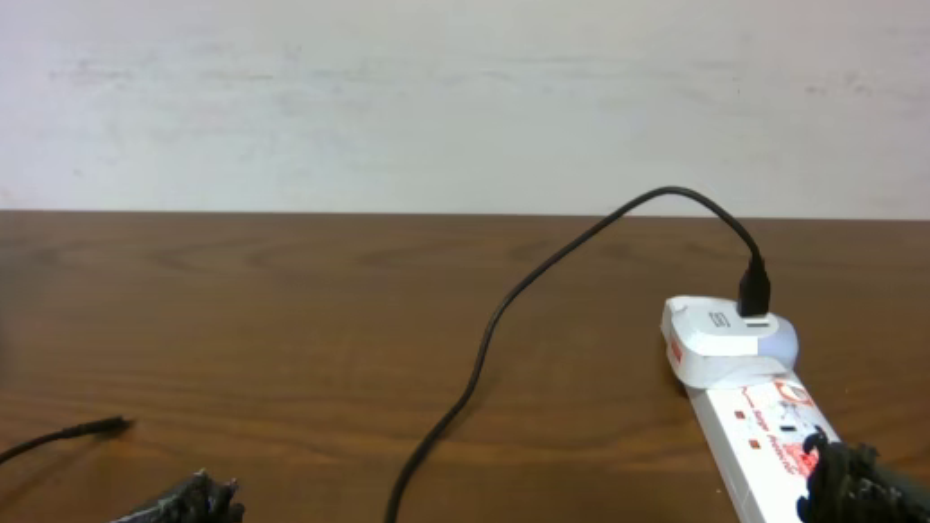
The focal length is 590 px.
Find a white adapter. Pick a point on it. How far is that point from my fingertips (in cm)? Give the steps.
Where the fingertips would meet: pixel (496, 517), depth ≈ 9.5 cm
White adapter: pixel (731, 353), depth ≈ 32.4 cm
Ahead = object depth − fingertip depth = 32.4 − 9.5 = 22.9 cm
Right of the fingertips ≈ 13.1 cm
Down from the fingertips ≈ -0.7 cm
Distance = √(ahead² + right² + down²) = √(22.9² + 13.1² + (-0.7)²) = 26.4 cm
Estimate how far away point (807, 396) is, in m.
0.333
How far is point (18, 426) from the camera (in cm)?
34.5
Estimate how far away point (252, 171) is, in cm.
59.6
